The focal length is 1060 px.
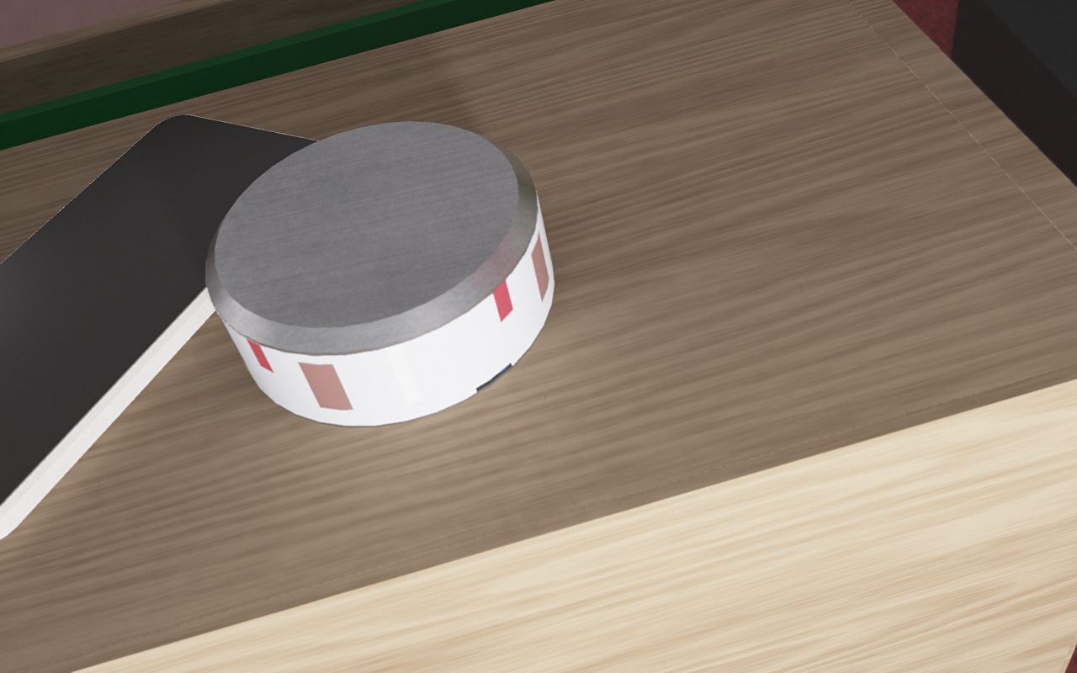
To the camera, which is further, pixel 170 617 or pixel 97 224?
pixel 97 224

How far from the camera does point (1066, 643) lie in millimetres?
339

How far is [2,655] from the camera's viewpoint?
0.765 ft

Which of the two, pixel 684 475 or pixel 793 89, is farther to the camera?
pixel 793 89

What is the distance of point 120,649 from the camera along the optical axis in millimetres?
229

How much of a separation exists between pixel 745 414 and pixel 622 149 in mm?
109

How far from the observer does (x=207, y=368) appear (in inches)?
11.22

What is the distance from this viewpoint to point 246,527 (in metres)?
0.247

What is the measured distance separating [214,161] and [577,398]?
0.512 ft

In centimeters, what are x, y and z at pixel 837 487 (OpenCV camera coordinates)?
(6.9, 3.5, 24.5)

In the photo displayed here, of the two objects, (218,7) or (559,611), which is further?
(218,7)

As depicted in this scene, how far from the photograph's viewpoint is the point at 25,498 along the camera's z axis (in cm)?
25.7

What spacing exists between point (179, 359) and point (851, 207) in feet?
0.615

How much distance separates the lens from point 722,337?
26.2 cm

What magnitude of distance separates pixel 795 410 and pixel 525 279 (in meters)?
0.070

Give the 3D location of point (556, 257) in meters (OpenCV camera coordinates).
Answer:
(0.005, -0.022, 0.293)

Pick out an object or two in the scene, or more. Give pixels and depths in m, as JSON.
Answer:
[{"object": "can", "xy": [384, 273], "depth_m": 0.246}]

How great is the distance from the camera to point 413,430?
0.848 ft
